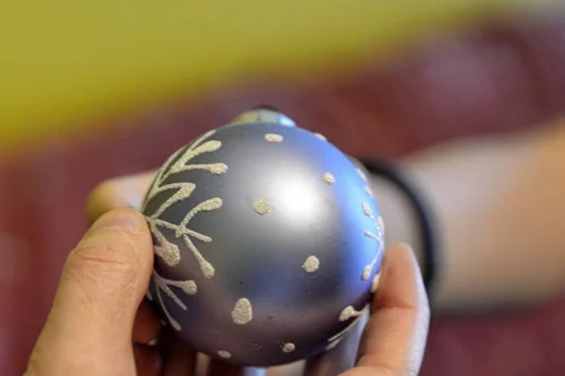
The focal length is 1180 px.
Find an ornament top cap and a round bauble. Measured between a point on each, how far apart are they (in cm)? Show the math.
Ornament top cap: pixel (264, 117), depth ~ 31.4 cm
Round bauble: pixel (261, 242), depth ~ 27.6 cm
Gap in the image plane ~ 3.4 cm
Depth gap = 31.4 - 27.6 = 3.8 cm
Straight-line distance = sqrt(gap in the image plane**2 + depth gap**2) = sqrt(3.4**2 + 3.8**2) = 5.1 cm
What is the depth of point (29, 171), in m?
0.544
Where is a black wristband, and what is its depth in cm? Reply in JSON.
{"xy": [418, 211], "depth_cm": 41.7}
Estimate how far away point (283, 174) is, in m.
0.283
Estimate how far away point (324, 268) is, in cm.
28.2
